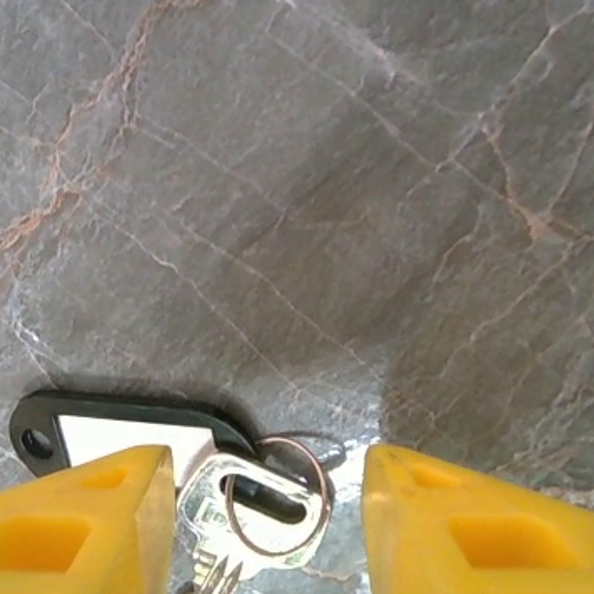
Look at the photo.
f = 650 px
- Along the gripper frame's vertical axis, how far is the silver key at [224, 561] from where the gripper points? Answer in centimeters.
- Down by 3.2 centimeters.
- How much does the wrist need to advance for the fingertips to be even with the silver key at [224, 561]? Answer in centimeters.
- Around 1.0 centimeters.
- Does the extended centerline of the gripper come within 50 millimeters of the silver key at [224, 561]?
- Yes.
